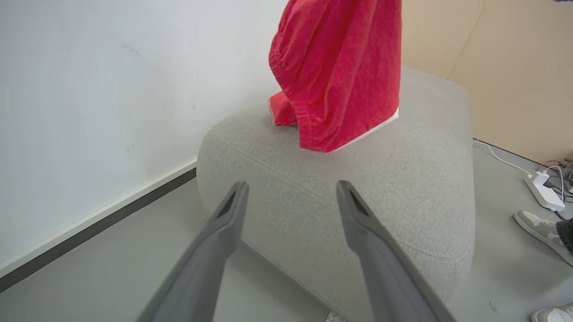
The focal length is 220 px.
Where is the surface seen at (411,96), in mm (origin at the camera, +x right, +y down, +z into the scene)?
(357, -215, 619)

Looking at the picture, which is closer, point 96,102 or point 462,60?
point 96,102

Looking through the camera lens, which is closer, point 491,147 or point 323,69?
point 323,69

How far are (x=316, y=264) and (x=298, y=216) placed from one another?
9.8cm

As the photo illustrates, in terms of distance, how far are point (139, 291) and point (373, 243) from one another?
623mm

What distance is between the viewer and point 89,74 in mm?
427

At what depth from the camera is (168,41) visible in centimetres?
52.4

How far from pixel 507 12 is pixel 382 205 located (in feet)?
4.415

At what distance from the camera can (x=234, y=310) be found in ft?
1.629

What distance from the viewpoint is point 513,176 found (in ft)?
3.574

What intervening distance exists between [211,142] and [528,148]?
1675 mm

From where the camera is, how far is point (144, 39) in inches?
18.90

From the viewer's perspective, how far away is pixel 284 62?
267mm

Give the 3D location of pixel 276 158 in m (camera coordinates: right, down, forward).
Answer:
(-0.020, -0.023, 0.404)

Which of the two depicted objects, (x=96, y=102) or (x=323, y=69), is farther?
(x=96, y=102)

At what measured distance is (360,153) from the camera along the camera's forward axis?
1.350 feet

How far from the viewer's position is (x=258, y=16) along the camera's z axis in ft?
2.324

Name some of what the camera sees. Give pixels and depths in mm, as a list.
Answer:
- seat (425, 187): 370 mm
- clothing (344, 67): 264 mm
